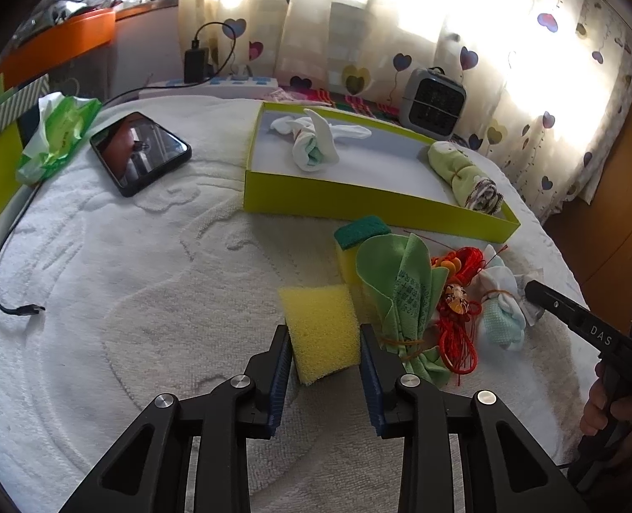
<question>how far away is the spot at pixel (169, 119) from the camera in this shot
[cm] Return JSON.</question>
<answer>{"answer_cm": 25.6}</answer>
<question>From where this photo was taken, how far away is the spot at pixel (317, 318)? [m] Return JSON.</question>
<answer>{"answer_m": 0.108}</answer>
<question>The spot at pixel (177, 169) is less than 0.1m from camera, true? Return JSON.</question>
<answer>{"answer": false}</answer>
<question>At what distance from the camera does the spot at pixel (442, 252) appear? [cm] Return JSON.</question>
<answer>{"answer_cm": 20.4}</answer>
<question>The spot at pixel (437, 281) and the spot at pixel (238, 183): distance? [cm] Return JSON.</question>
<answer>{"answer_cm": 16.8}</answer>
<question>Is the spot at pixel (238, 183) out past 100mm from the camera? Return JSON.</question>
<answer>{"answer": true}</answer>
